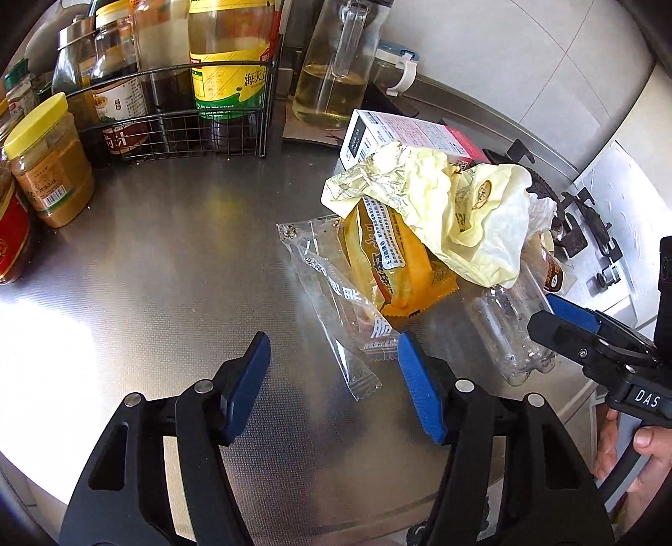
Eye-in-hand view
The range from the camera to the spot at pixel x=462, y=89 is four hundred nine millimetres.
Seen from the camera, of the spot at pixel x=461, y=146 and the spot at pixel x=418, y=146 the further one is the spot at pixel x=461, y=146.
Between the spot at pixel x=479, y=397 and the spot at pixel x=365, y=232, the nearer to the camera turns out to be the spot at pixel x=479, y=397.
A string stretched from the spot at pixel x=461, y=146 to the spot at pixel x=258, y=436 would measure two hundred ninety-one millimetres.
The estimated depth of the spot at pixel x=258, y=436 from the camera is one hundred sixteen millimetres.
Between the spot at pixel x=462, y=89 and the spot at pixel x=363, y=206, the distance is four hundred ninety-seven millimetres.
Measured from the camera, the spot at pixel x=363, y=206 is one hundred sixty-seven millimetres away.
